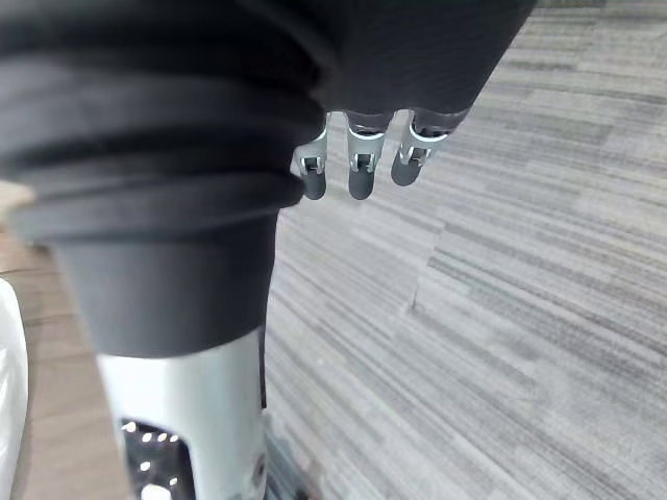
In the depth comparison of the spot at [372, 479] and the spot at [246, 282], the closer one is the spot at [246, 282].
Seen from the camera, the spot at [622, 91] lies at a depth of 47.7 centimeters.
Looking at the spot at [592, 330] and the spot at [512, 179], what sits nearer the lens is the spot at [592, 330].
